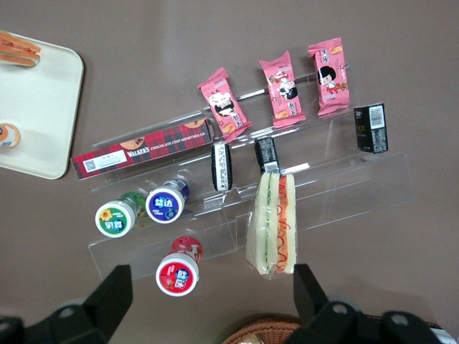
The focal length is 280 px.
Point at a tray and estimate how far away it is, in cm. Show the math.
Location: (40, 115)
Edges: (24, 173), (46, 43)
Apparent size = √((46 − 24)² + (173 − 43)²) = 132 px
Real size ≈ 26.8 cm
Depth = focal length × real size ÷ apparent size = 280 × 26.8 ÷ 132 = 56.8 cm
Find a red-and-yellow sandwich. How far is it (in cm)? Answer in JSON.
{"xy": [272, 223], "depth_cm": 36.6}
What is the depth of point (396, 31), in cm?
52.7
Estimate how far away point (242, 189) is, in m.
0.574
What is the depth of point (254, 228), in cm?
37.8
